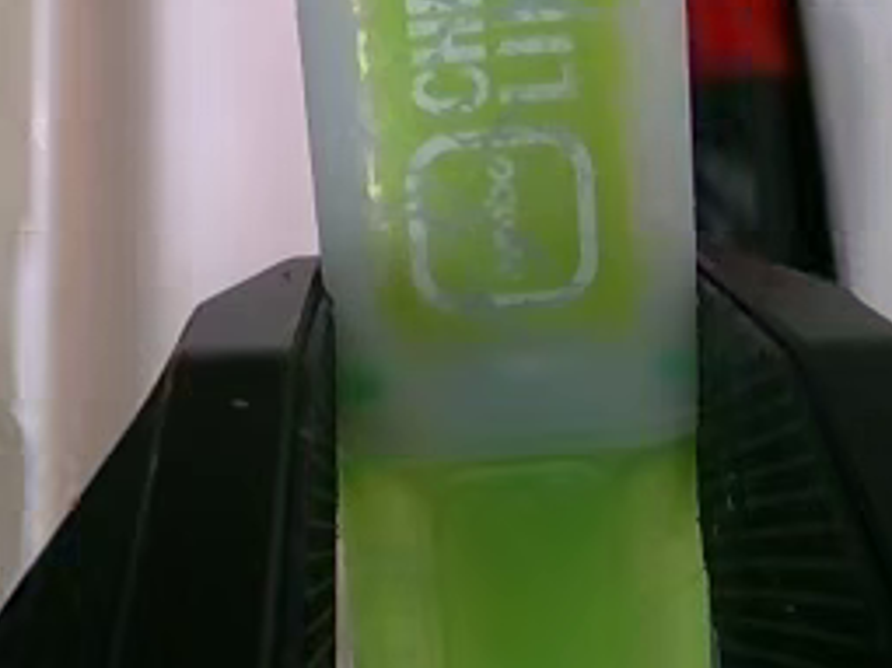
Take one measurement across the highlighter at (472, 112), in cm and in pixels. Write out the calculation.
Real size ~ 2.4 cm
Edge pixels: (309, 122), (687, 100)
Apparent size = sqrt((687 - 309)**2 + (122 - 100)**2) = 379 px
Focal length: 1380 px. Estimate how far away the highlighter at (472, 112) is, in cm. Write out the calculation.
Depth = focal length * real size / apparent size = 1380 * 2.4 / 379 = 8.7 cm
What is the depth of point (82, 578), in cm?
6.6
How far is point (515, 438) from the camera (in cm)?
9.2
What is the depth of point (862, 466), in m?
0.067
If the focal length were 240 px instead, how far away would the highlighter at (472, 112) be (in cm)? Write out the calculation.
Depth = focal length * real size / apparent size = 240 * 2.4 / 379 = 1.5 cm
